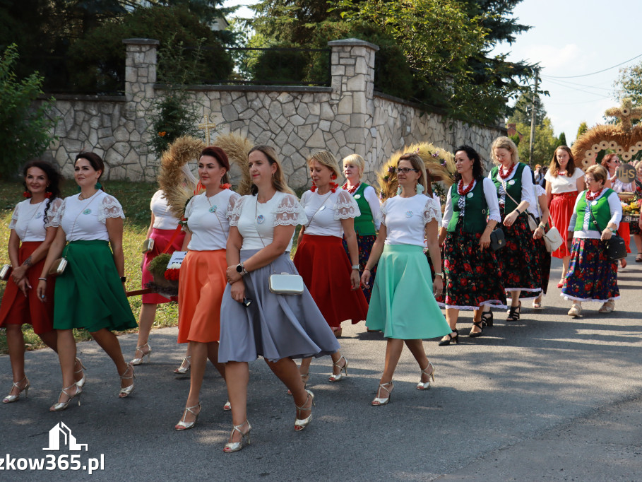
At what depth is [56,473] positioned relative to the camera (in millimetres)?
4048

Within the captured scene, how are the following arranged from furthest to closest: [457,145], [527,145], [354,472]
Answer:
[527,145] > [457,145] > [354,472]

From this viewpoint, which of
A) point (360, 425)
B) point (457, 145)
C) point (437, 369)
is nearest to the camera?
point (360, 425)

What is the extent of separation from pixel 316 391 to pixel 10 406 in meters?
2.33

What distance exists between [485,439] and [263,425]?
1484mm

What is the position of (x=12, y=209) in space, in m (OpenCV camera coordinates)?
(-5.88, -0.60, 13.27)

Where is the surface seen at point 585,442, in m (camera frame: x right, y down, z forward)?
(1.66, 1.26, 4.41)

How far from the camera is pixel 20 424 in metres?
4.85

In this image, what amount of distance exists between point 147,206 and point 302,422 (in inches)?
421

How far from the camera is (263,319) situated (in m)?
4.46

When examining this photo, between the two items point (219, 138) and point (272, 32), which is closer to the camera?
point (219, 138)

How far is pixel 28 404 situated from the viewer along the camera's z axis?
5284mm

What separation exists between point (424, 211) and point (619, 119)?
34.3ft

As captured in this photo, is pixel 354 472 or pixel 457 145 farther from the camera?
pixel 457 145

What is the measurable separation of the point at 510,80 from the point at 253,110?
38.2 feet

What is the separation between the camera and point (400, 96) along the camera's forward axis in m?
19.1

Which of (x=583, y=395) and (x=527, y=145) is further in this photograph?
(x=527, y=145)

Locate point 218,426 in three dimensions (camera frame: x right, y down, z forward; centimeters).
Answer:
(-70, 127, 479)

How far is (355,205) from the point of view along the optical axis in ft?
19.9

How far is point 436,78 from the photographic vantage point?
20.0 metres

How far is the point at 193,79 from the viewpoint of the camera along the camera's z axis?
16925mm

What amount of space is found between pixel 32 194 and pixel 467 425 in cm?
375

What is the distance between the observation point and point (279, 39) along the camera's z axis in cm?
2287
